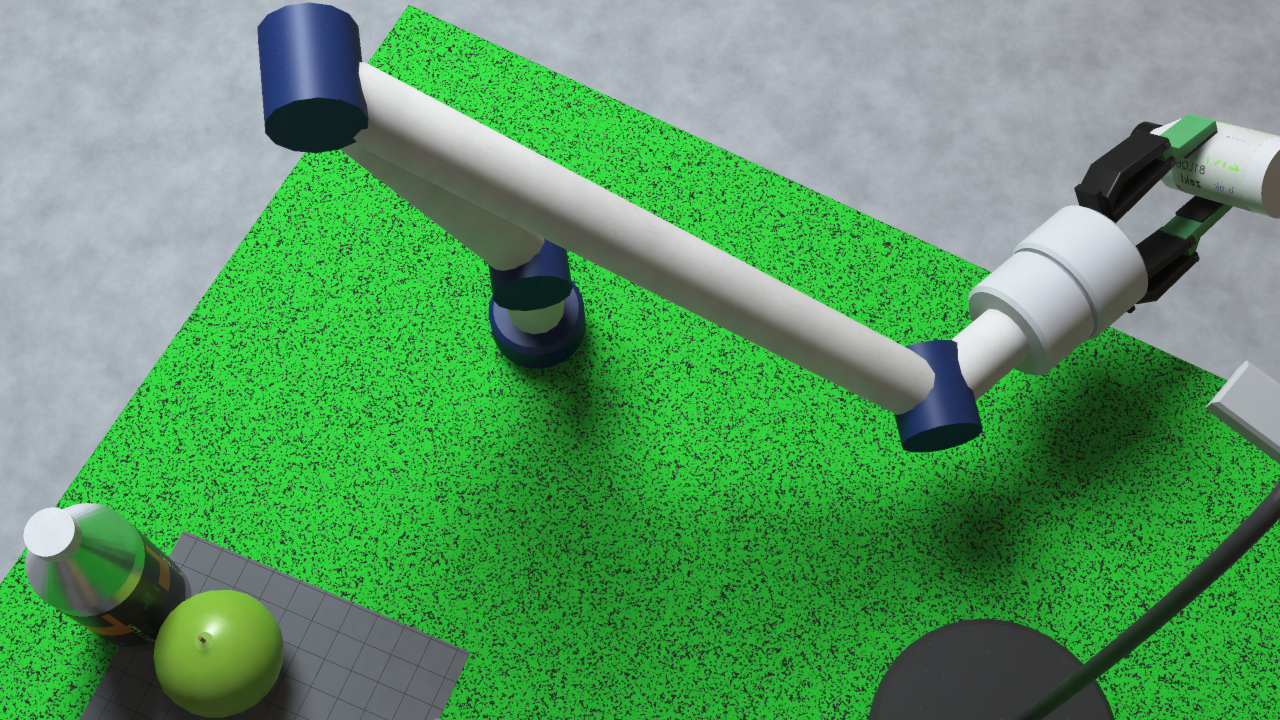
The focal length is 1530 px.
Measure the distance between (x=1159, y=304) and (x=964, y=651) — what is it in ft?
3.841

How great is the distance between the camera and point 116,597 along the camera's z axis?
0.952 metres

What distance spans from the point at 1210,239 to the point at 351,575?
57.56 inches

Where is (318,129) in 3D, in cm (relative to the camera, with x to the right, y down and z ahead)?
(-16.8, -12.1, 80.0)

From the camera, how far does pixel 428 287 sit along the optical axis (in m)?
1.164

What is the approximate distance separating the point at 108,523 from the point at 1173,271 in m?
0.733

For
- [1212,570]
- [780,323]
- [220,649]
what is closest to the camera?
[1212,570]

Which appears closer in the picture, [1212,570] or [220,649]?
[1212,570]

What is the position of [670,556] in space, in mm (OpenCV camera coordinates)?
(22, 139, 1084)

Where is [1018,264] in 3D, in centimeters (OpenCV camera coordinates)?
(25.0, -6.3, 101.0)

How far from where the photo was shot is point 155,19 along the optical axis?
2.252 m

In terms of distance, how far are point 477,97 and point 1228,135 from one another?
0.567 m

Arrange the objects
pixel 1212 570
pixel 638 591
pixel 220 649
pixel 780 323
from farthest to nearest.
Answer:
pixel 638 591 > pixel 220 649 > pixel 780 323 > pixel 1212 570

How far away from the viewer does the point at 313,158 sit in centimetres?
120.7

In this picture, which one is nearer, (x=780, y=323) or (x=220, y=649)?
(x=780, y=323)

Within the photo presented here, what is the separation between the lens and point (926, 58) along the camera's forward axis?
2220 mm

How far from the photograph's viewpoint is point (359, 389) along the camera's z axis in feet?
3.718

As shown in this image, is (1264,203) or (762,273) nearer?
(762,273)

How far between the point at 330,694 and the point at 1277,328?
1.495 m

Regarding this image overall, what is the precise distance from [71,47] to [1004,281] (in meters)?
1.682

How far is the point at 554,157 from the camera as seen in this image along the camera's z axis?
1.207 m

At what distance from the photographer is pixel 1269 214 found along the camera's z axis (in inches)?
40.30

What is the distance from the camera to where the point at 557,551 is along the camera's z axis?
3.562ft
